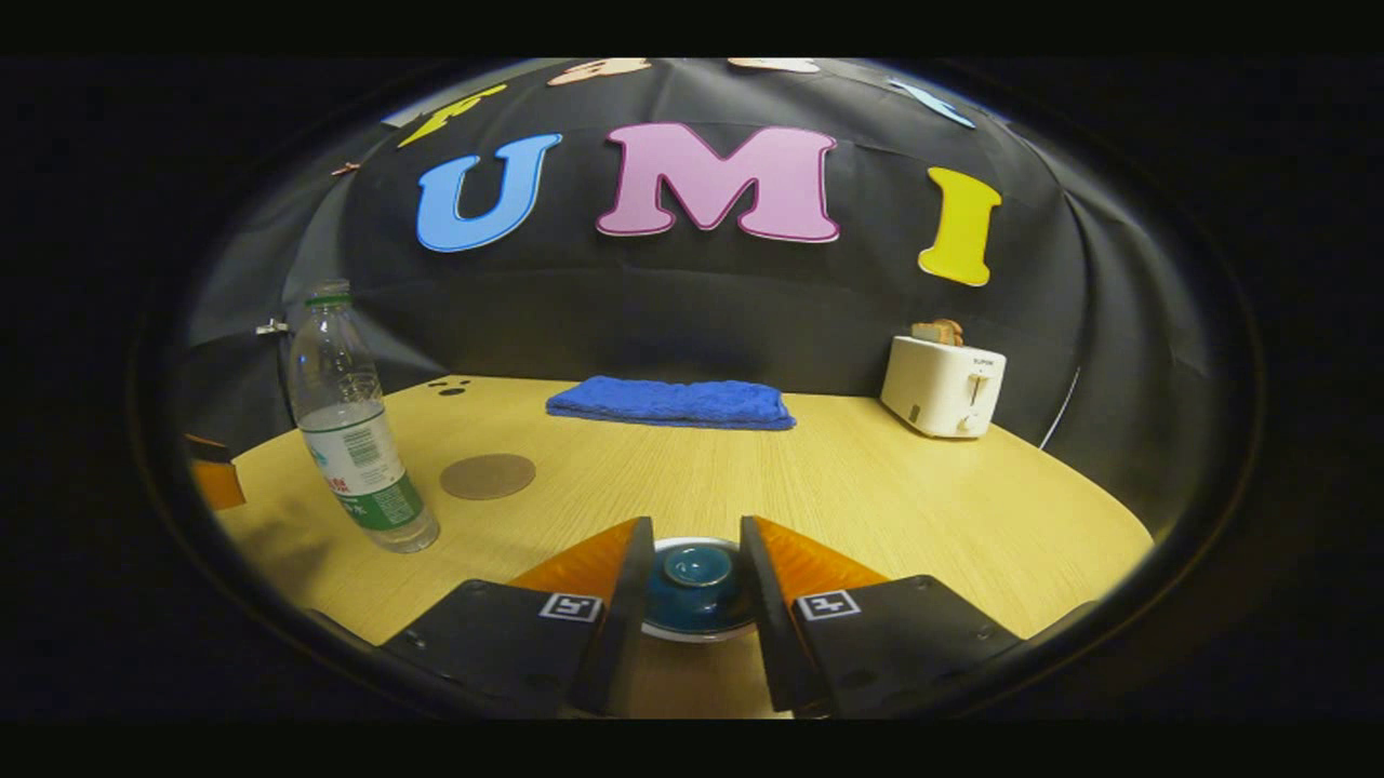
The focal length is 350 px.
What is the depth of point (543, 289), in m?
0.589
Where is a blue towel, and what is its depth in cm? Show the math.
Pixel: (718, 403)
Opposite edges: (551, 398), (784, 406)
Size in pixels = sqrt((784 - 551)**2 + (406 - 398)**2) = 233 px
True size ~ 37.3 cm
Depth = focal length * true size / size in pixels = 350 * 37.3 / 233 = 56.0 cm
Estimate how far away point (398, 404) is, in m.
0.506
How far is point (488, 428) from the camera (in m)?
0.436
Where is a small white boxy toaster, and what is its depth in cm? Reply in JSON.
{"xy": [944, 376], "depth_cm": 40.4}
